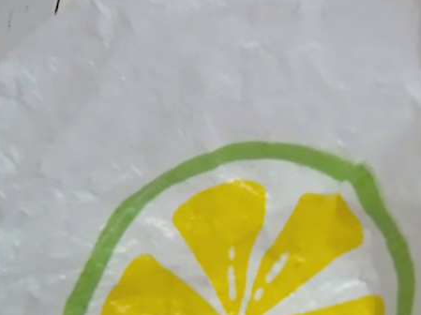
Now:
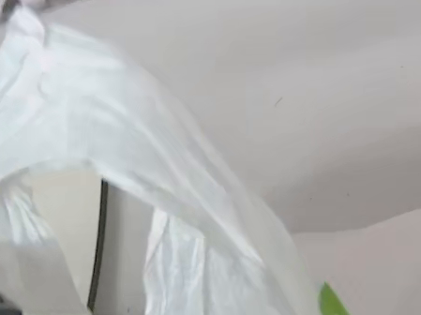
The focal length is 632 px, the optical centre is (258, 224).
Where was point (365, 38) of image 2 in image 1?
out of view
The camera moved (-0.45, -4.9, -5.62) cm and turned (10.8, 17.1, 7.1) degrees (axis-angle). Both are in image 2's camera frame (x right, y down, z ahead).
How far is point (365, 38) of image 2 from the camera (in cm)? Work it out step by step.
Match in image 1: out of view, so can't triangulate
Depth by eye ≈ 43.6 cm
